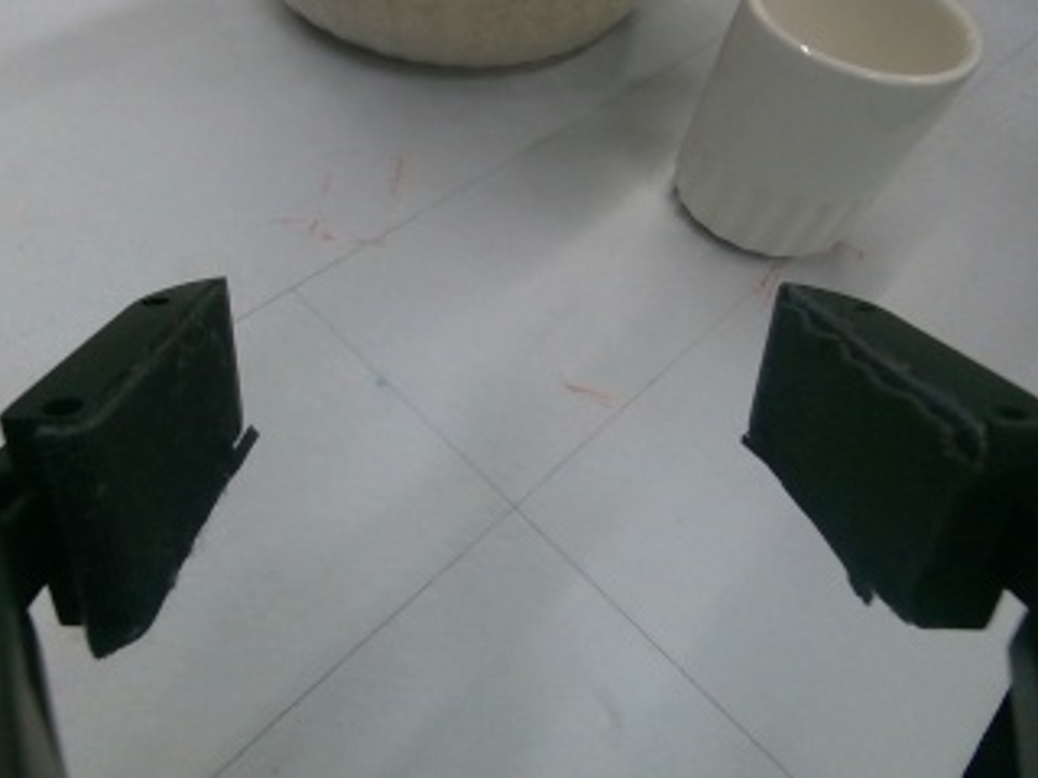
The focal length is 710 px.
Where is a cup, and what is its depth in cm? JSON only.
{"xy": [819, 115], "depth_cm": 18.7}
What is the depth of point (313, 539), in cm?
16.7
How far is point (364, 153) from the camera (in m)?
0.246
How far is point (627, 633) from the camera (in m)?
0.161
